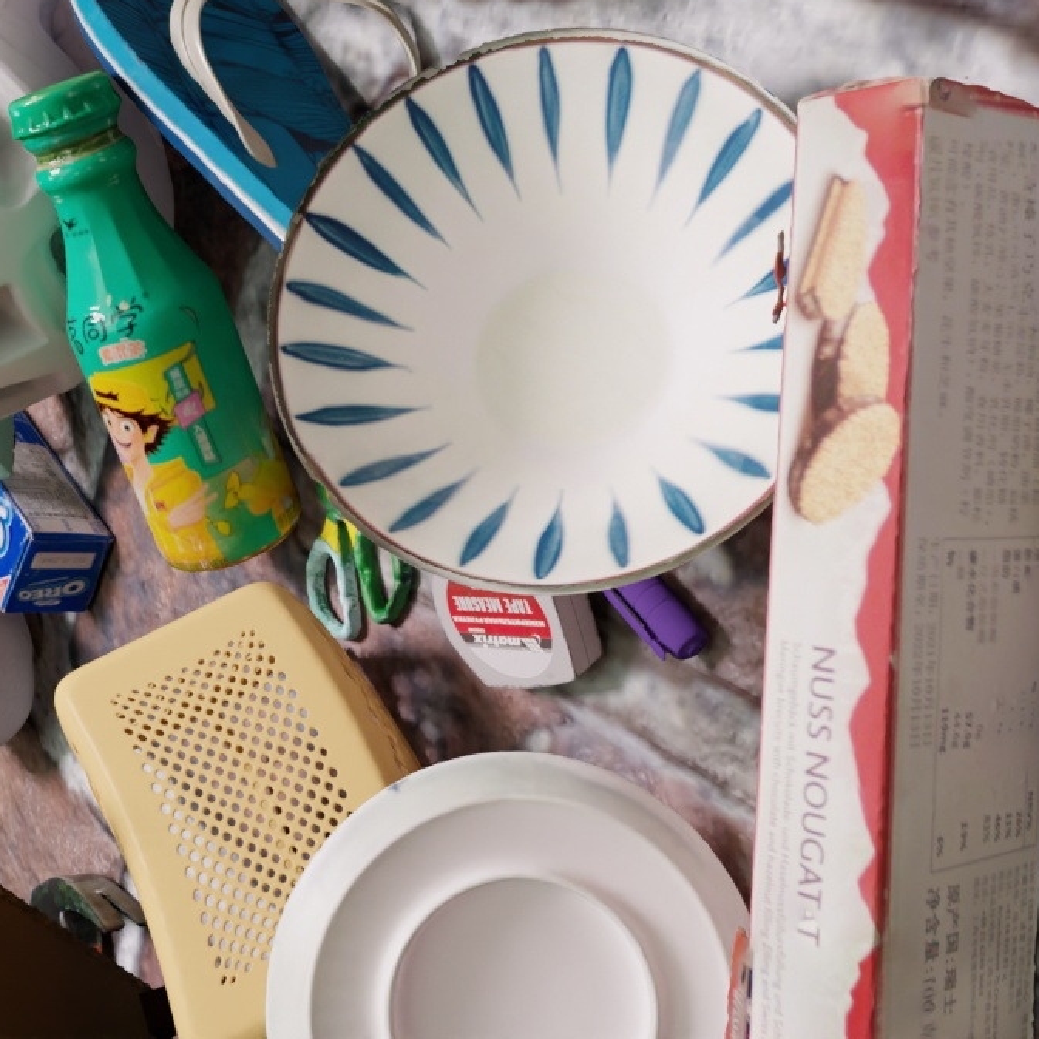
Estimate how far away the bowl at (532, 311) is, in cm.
45.2
